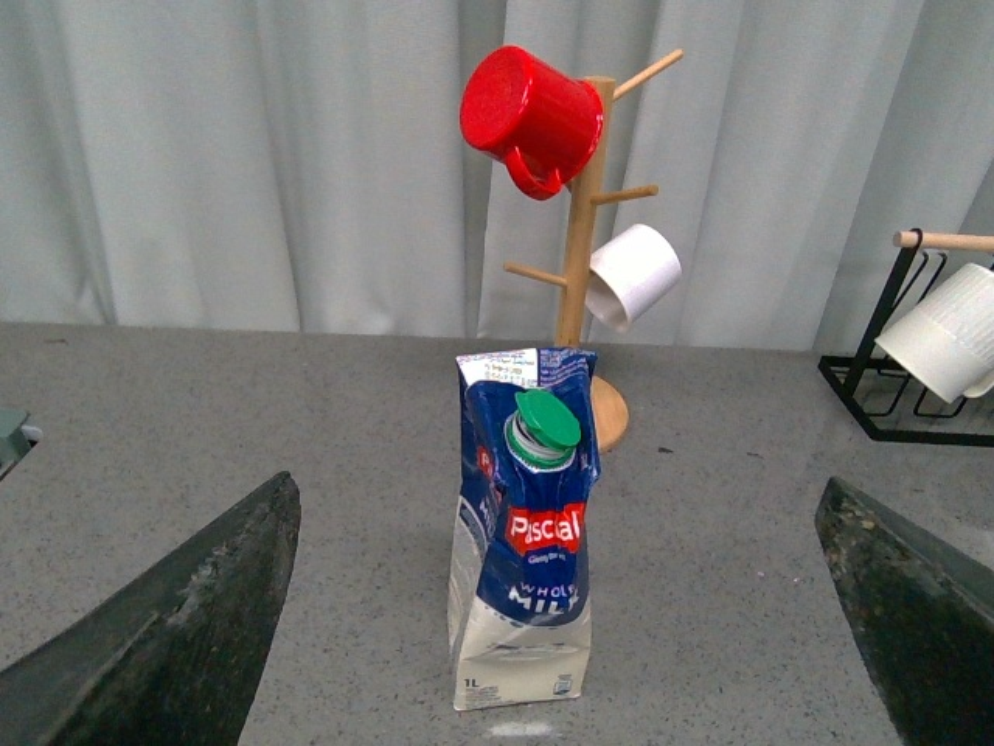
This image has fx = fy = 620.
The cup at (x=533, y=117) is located 333 millimetres from the end effector's fingertips.
